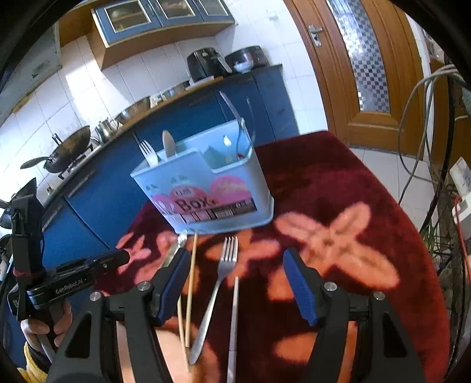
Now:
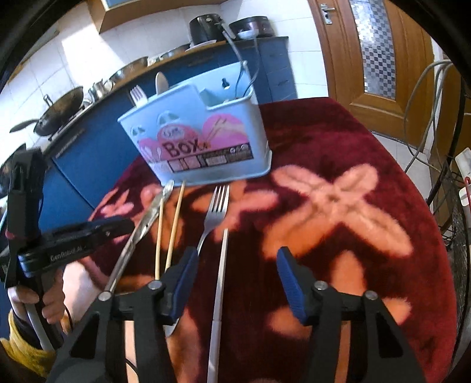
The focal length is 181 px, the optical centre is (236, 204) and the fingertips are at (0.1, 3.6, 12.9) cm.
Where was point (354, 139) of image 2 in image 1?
[349, 176]
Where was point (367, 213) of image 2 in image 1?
[358, 253]
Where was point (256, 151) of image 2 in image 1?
[259, 204]
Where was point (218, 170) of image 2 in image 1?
[226, 222]
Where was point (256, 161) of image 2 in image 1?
[260, 212]
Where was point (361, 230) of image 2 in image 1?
[352, 270]
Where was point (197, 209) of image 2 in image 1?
[210, 258]
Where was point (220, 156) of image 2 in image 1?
[227, 210]
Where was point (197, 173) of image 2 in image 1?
[208, 224]
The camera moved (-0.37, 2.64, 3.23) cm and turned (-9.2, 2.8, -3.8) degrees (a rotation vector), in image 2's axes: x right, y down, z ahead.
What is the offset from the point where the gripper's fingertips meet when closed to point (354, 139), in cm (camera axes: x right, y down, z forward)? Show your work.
Match in image 1: (349, 176)
Lens distortion: too large to triangulate
Estimated depth ≈ 22.8 cm
Right of the camera ≈ 18.7 cm
Down from the camera ≈ -10.4 cm
Offset = (right, down, depth) - fingertips = (18.7, -10.4, 22.8) - (0.1, 3.6, 12.9) = (18.6, -14.0, 9.9) cm
Is that point where the fingertips would close? no
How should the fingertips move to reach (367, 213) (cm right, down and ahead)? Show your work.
Match in image 1: (358, 253)
Lens distortion: noticeable, but triangulation still works here
Corrected for the turn = (358, 253) rotated by (9.2, -2.8, 3.8) degrees = (340, 229)
Parallax in x = 340 - 367 = -27 px
Pixels from centre = 340 - 236 = 104 px
Depth = (focal length · move right - pixels from centre · move ahead) / parallax = (181 · (-0.37) - 104 · 3.23) / (-27) = (-66.97 - 335.92) / (-27) = -402.89 / (-27) = 14.9 cm
Right of the camera ≈ 13.4 cm
Down from the camera ≈ 0.9 cm
Offset = (right, down, depth) - fingertips = (13.4, 0.9, 14.9) - (0.1, 3.6, 12.9) = (13.3, -2.7, 2.0) cm
Is that point where the fingertips would close? no
